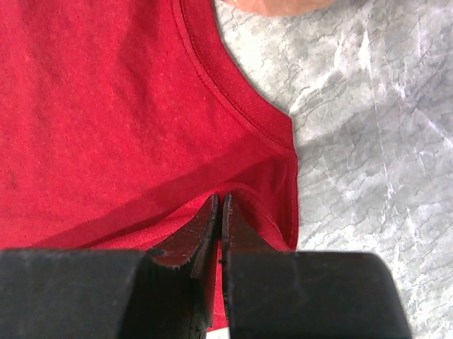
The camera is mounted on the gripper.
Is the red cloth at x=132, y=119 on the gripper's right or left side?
left
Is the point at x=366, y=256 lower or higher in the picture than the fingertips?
lower
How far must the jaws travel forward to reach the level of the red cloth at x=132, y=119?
about 0.079 m
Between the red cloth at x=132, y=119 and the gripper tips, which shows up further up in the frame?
the red cloth at x=132, y=119
